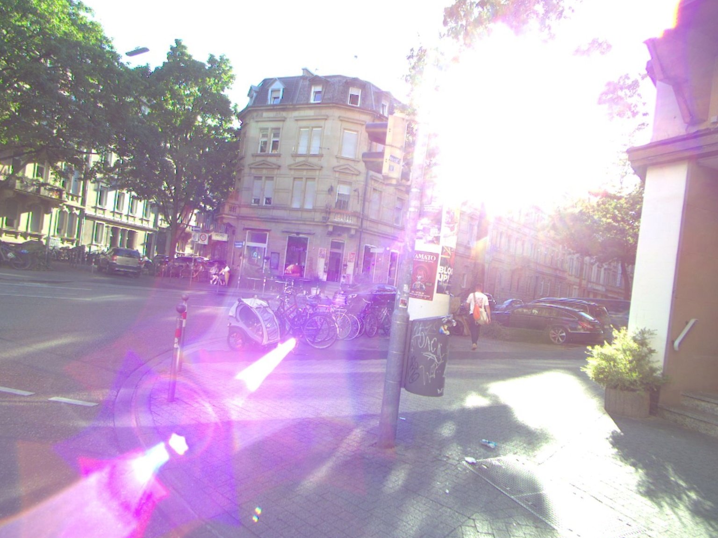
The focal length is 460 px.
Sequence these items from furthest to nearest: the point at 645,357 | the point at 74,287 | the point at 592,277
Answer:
the point at 592,277
the point at 74,287
the point at 645,357

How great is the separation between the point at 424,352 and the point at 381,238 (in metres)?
29.9

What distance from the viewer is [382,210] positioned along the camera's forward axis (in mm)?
33437

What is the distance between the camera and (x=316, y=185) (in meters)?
31.4

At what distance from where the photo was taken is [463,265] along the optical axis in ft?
142

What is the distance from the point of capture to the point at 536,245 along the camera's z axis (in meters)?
55.6

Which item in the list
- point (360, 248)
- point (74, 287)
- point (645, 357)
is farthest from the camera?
point (360, 248)

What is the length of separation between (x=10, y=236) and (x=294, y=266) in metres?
21.4

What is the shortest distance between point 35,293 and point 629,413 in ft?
49.9

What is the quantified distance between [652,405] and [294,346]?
631 cm

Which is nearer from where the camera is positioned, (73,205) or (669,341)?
(669,341)

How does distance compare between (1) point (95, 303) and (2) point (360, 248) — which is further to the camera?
(2) point (360, 248)

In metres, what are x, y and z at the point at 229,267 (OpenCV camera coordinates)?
(-9.99, -0.13, 35.44)

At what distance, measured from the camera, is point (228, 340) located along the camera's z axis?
31.8ft

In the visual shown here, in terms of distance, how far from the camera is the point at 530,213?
5398cm

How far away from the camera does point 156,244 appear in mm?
53153

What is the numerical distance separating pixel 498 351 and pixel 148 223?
48.1 m

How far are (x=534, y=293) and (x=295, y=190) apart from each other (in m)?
35.6

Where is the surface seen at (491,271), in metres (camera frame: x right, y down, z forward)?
(13.43, 0.22, 47.05)

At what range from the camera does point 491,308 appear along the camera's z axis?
41.0 feet

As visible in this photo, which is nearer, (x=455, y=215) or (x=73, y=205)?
(x=455, y=215)

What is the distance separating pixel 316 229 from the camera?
3133cm

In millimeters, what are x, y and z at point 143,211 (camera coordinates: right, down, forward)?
(-23472, -6029, 50117)
